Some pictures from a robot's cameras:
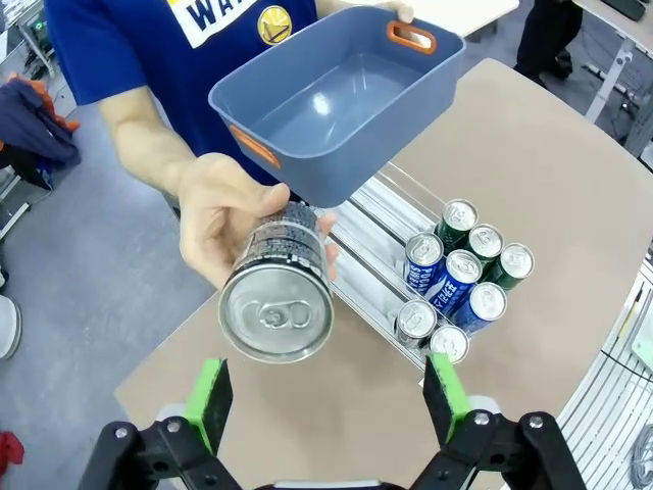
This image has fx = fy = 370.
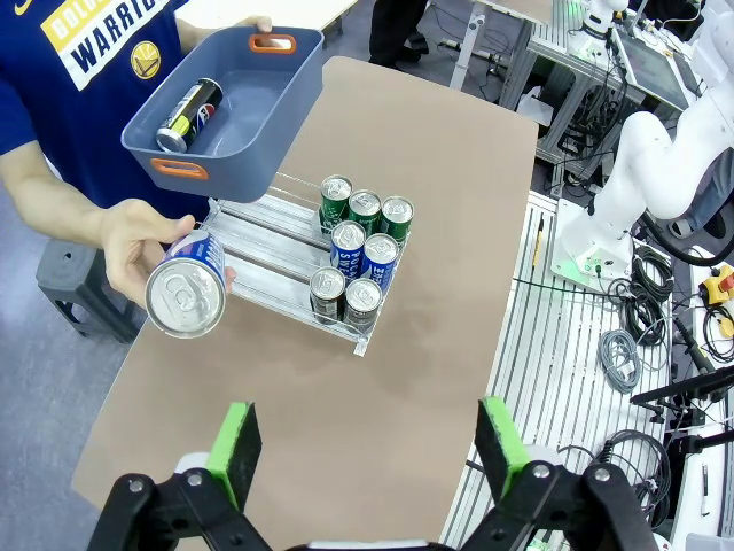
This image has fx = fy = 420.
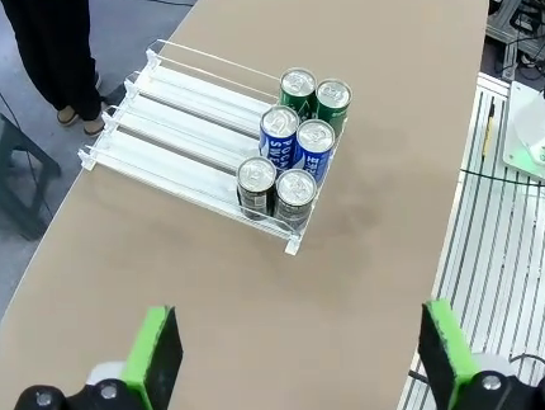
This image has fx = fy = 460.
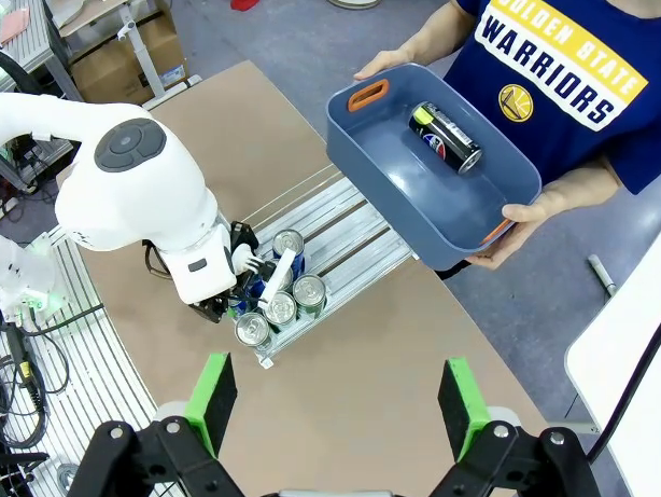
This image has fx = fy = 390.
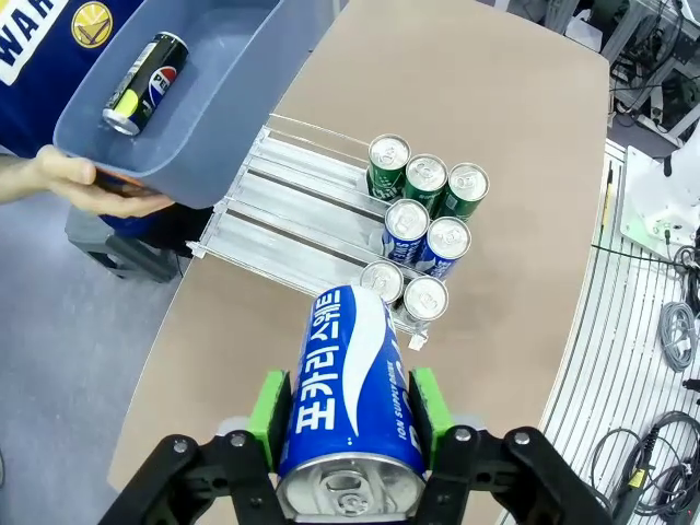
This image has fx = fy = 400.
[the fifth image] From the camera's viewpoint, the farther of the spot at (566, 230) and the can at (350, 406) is the spot at (566, 230).
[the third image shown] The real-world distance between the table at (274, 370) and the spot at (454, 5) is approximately 84.3 centimeters.
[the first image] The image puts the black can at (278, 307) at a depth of 17.6 centimeters.
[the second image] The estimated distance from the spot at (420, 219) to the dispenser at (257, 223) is 31.6 centimeters.
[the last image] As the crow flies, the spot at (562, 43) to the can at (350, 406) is 91.5 centimeters.
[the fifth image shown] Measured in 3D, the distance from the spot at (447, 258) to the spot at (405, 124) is 31.0 centimeters.
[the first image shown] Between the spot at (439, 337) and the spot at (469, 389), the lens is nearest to the spot at (439, 337).
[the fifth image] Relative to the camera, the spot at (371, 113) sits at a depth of 64.8 centimeters.
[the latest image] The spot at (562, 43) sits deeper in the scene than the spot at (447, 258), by 25.2 centimeters.
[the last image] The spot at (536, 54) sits 68.0 centimeters from the camera.
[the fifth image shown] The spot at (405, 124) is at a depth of 64.1 centimeters.
